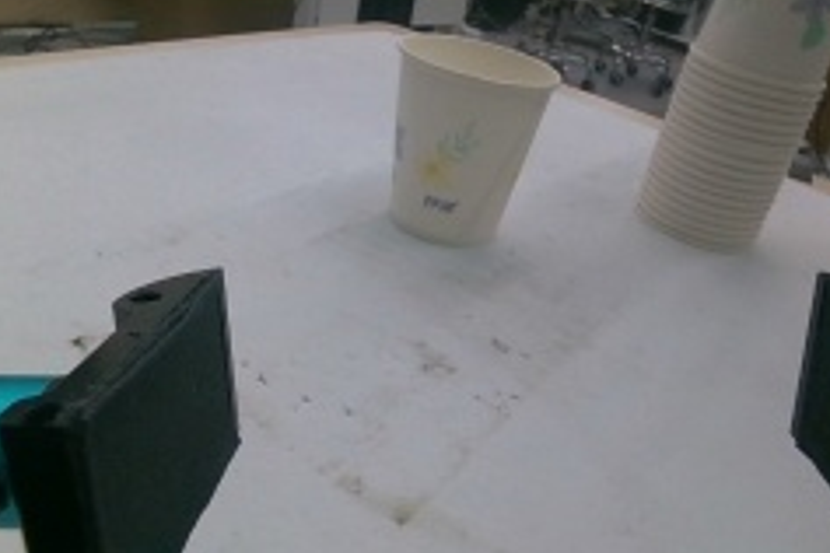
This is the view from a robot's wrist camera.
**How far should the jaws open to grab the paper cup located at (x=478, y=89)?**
2 inches

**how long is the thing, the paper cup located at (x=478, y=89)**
4 inches

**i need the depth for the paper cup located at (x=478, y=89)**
12 inches

